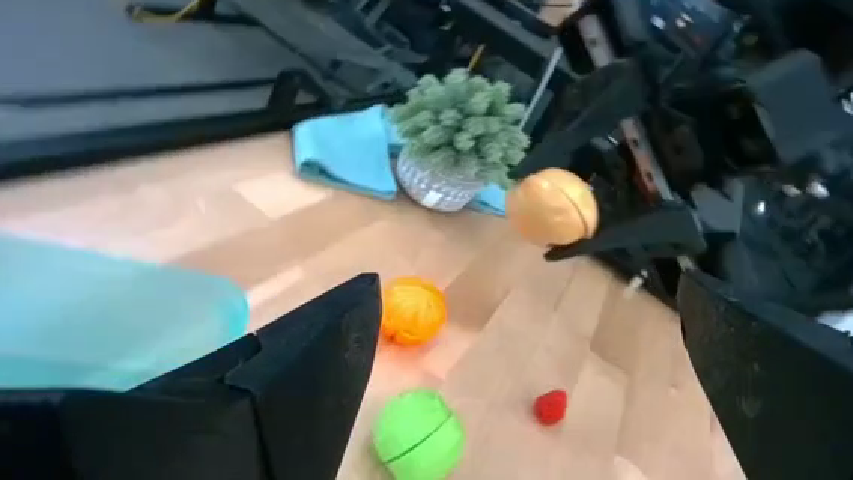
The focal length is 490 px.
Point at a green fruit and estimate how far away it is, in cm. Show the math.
Pixel: (417, 435)
Endpoints: (373, 434), (464, 434)
Size in pixels = 464 - 373 = 91 px
Physical size ~ 5.0 cm
Distance = focal length * physical size / size in pixels = 490 * 5.0 / 91 = 26.9 cm
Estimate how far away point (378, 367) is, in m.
0.329
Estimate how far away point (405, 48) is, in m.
2.889
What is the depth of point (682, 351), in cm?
9.2
